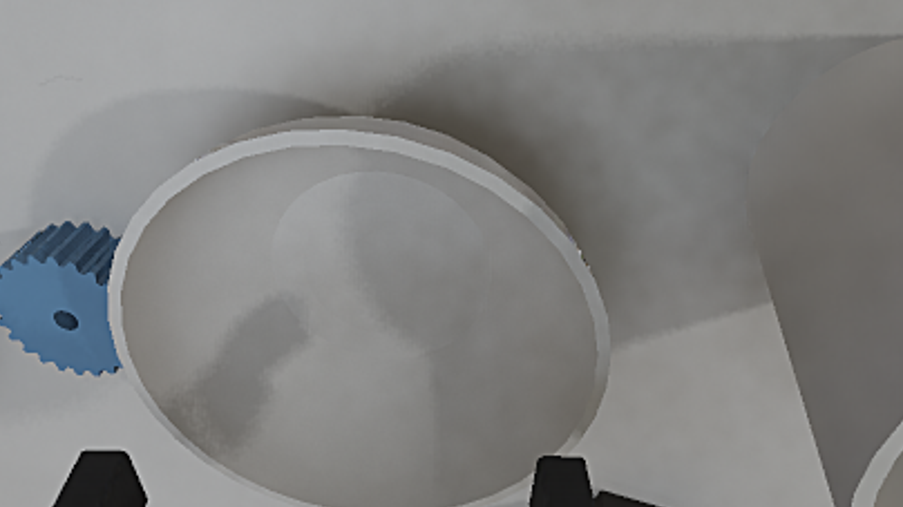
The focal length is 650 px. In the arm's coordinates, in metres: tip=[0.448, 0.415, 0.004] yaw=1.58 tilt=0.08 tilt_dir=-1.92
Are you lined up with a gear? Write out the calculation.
Gear: at (59, 289)
Going straight down, the gripper lands at: (387, 264)
Gap right in the image ≈ -0.092 m
Gap up in the image ≈ -0.004 m
Image right, in the arm's axes = (cos(yaw), sin(yaw)) = (cos(1.58), sin(1.58)) = (-0.009, 1.000)
Image up, in the arm's axes = (-sin(yaw), cos(yaw)) = (-1.000, -0.009)
Move = gap right · image right + gap up · image up = -0.092 · (-0.009, 1.000) + (-0.004) · (-1.000, -0.009) = (0.005, -0.092) m
Target = tip + move = (0.448, 0.415) + (0.005, -0.092) = (0.453, 0.323) m
Length of the move = √(0.005² + (-0.092)²) = 0.092 m
Lined up (within 0.02 m)? 0.092 ≥ 0.02, so no
